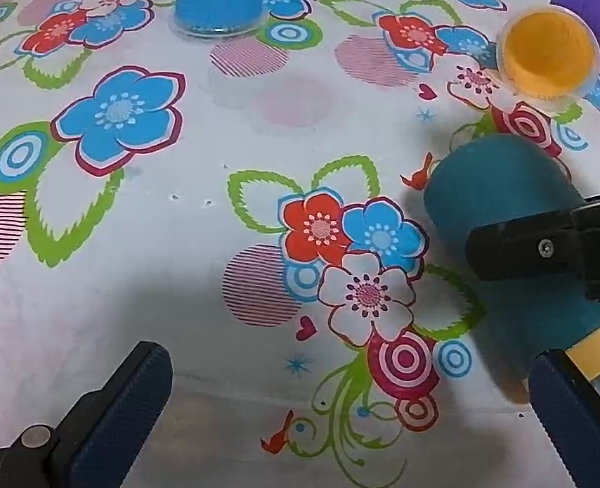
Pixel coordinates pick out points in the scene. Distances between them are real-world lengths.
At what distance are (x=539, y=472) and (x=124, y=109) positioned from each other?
28.4 cm

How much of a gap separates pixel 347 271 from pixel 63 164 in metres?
0.163

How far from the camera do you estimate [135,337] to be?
0.164 meters

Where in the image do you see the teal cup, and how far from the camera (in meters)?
[498, 181], 0.157 meters

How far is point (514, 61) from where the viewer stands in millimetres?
272

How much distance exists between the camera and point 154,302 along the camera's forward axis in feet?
0.569

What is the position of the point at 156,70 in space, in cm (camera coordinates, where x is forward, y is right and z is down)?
(26.0, -9.8, -11.3)

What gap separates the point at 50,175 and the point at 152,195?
66 mm

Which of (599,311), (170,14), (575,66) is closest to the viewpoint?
(599,311)

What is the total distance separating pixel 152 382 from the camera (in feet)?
0.338

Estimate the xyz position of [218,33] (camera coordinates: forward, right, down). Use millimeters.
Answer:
(276, -60, -147)

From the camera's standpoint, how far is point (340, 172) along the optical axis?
0.718 ft

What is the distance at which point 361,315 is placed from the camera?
0.176 m

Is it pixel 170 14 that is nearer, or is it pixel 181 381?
pixel 181 381

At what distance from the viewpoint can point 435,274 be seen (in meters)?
0.189

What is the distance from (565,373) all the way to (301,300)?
0.363 ft

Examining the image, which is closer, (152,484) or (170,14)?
(152,484)

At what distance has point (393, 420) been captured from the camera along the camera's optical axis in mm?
152
